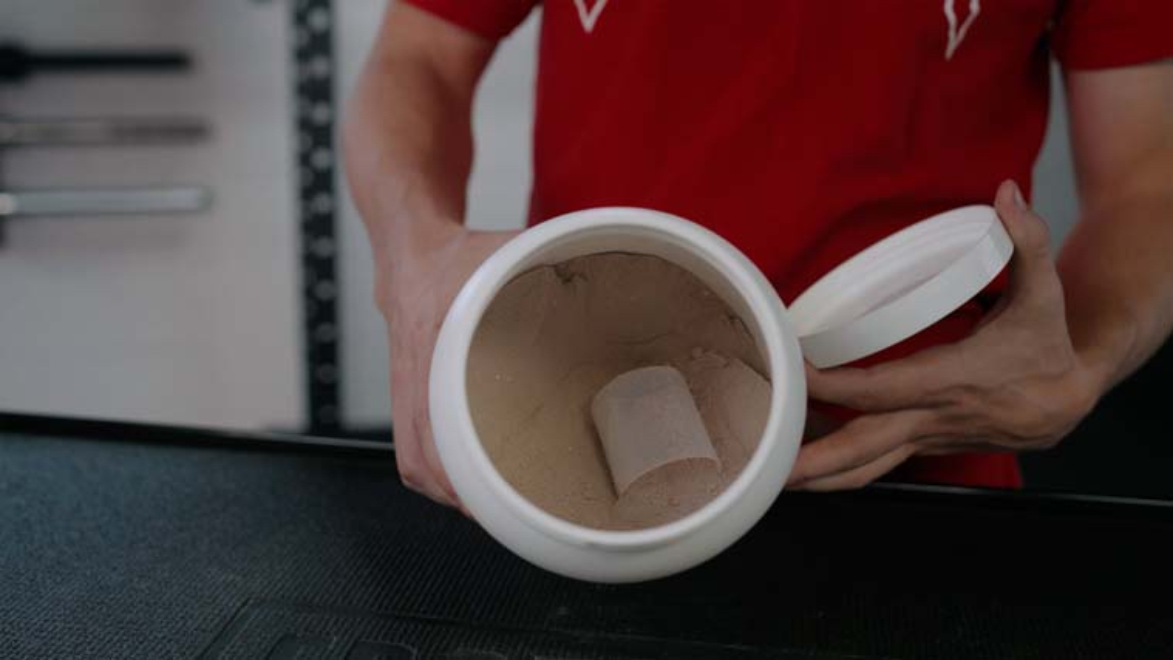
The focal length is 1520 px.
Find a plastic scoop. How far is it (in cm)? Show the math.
Location: (648, 424)
Edge pixels: (592, 404), (716, 452)
Size in pixels = sqrt((716 - 592)^2 + (452 - 404)^2) = 133 px
Real size: about 5.7 cm
Distance = focal length * real size / size in pixels = 1520 * 5.7 / 133 = 65.1 cm
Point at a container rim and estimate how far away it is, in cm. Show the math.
Location: (662, 232)
Edge pixels: (433, 368), (798, 356)
Size in pixels = sqrt((798 - 433)^2 + (368 - 356)^2) = 365 px
Real size: about 14.2 cm
Distance = focal length * real size / size in pixels = 1520 * 14.2 / 365 = 59.1 cm
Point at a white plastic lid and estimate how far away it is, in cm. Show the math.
Location: (900, 285)
Edge pixels: (799, 342), (1003, 227)
Size in pixels = sqrt((1003 - 799)^2 + (342 - 227)^2) = 234 px
Real size: about 10.3 cm
Distance = focal length * real size / size in pixels = 1520 * 10.3 / 234 = 66.9 cm
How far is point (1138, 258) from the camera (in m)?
0.85
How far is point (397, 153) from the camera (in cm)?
86.9
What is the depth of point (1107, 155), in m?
0.91
